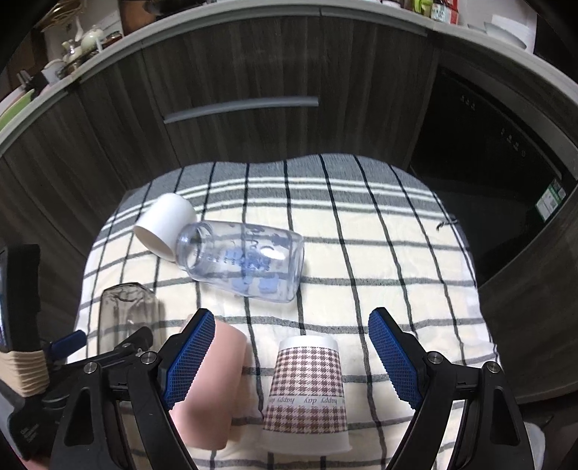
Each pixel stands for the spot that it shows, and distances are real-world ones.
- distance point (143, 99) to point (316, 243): 85.4 cm
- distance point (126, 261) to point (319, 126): 75.5 cm
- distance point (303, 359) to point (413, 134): 91.9 cm
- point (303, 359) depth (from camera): 14.6 cm
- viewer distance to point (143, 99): 61.1 cm
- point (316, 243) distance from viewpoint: 26.8 cm
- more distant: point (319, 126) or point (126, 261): Point (319, 126)
